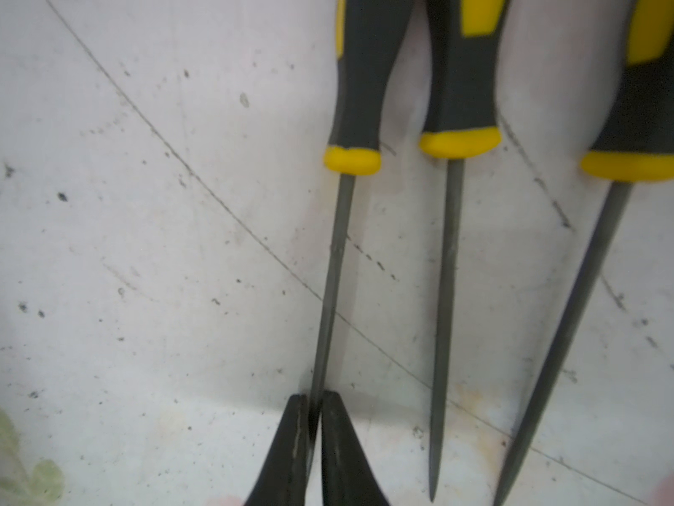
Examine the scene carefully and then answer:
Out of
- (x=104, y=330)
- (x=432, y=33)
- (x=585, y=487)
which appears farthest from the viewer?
(x=585, y=487)

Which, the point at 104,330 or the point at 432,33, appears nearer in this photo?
the point at 432,33

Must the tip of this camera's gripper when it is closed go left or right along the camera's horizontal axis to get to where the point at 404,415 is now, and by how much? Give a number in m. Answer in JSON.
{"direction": "right", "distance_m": 0.032}

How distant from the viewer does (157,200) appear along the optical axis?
79 millimetres

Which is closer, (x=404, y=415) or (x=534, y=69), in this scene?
(x=534, y=69)

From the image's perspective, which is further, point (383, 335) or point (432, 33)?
point (383, 335)

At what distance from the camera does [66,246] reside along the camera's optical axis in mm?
82

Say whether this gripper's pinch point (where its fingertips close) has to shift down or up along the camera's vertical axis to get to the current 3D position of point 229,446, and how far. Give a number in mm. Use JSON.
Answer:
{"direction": "down", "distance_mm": 19}

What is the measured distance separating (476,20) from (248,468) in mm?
145

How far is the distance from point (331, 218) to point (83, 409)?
116 millimetres

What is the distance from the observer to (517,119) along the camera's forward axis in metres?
0.077

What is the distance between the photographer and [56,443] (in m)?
0.103

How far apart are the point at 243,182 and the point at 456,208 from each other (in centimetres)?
5.9

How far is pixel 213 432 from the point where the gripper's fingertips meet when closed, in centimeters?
4.1

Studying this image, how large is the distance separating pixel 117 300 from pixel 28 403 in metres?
0.060

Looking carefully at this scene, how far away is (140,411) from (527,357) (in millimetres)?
135

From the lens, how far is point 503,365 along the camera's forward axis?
0.319 ft

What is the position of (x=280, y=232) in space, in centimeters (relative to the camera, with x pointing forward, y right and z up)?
(8.3, -1.7, 0.6)

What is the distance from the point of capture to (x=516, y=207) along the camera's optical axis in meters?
0.083

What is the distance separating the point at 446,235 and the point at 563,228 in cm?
3.3

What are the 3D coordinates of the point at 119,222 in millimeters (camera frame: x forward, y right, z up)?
(81, -67, 9)

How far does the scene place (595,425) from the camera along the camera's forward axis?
10.4 cm

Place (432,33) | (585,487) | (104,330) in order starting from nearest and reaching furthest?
(432,33)
(104,330)
(585,487)

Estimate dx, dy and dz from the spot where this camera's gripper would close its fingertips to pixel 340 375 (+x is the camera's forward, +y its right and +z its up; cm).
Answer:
(0.1, 0.9, 1.1)

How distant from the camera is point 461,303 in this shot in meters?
0.091

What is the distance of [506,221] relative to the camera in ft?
0.277

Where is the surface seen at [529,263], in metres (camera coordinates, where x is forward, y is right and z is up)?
(0.088, 0.055, -0.003)
